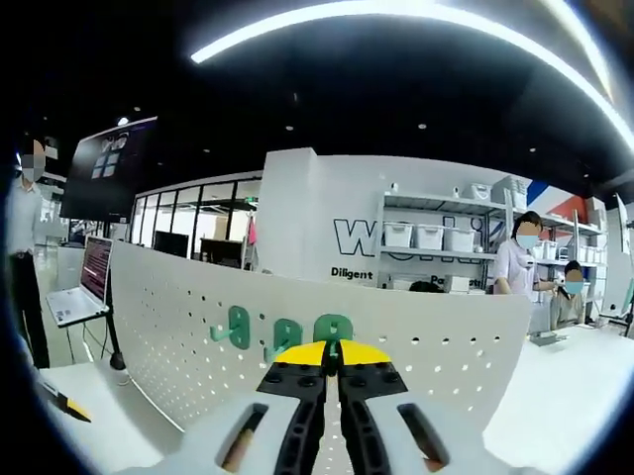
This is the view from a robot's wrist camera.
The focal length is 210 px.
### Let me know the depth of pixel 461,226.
Approx. 2.3 meters

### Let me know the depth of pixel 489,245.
Approx. 2.1 meters

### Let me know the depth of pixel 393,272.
Approx. 2.4 meters

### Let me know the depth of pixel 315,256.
Approx. 2.7 meters

